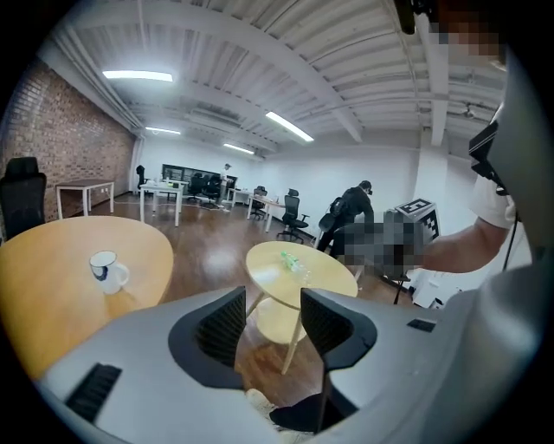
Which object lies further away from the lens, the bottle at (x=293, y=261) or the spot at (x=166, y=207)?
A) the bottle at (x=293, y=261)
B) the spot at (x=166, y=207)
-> B
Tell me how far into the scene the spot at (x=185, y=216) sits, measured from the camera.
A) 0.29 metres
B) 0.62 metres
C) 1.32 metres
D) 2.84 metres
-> D
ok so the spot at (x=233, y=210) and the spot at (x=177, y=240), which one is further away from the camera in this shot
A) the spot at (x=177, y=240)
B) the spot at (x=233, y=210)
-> B
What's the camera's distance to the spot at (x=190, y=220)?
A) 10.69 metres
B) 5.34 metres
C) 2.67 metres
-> C
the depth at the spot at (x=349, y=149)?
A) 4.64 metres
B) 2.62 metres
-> B
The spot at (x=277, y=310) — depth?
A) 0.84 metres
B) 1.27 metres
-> A
